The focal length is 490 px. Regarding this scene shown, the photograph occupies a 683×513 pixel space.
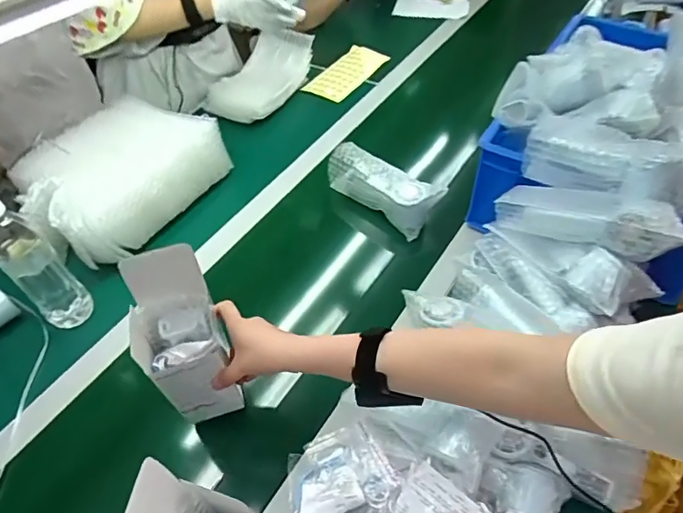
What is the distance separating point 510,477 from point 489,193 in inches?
16.71

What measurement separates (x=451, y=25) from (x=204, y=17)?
66.2 cm

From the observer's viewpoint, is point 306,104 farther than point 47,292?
Yes

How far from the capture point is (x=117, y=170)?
76.8 cm

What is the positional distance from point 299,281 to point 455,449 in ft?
3.242

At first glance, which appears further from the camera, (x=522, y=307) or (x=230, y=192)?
(x=230, y=192)

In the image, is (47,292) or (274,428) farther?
(274,428)

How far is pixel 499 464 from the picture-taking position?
0.509 metres

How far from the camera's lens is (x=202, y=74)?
105.2cm

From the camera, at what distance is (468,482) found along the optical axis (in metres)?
0.458

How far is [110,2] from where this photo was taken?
843 mm

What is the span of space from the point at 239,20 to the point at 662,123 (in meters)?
0.713

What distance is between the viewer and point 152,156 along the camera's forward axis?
0.789m

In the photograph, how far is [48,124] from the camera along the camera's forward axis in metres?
1.368

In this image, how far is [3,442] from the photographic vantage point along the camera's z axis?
0.607 m

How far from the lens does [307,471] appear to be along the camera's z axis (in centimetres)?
55.5

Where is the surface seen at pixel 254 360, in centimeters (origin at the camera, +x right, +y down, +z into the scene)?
(-8.9, 10.9, 49.8)

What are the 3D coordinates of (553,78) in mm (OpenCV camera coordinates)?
(285, -235, 681)

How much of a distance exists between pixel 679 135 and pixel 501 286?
282mm

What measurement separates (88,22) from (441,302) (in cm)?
73.4

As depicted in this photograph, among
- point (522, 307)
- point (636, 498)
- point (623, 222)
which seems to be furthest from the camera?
point (522, 307)

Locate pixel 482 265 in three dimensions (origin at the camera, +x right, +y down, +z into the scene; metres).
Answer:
(0.198, 0.015, 0.687)

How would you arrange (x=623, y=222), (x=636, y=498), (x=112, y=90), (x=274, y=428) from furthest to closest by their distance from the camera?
(x=112, y=90) > (x=274, y=428) > (x=623, y=222) > (x=636, y=498)
